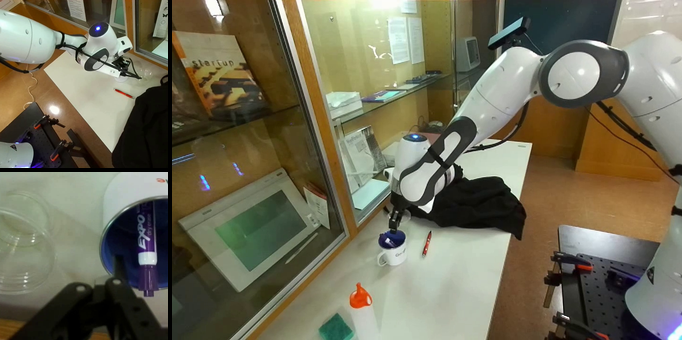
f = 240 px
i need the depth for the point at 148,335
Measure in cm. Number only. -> 8.1
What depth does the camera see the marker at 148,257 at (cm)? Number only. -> 22.2
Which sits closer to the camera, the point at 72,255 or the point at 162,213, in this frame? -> point at 162,213
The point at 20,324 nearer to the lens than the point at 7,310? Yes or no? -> Yes.
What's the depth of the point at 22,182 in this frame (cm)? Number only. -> 25.4
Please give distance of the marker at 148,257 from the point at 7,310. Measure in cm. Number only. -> 25.0
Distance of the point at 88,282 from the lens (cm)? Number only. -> 34.0
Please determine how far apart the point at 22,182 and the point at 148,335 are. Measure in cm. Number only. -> 21.9
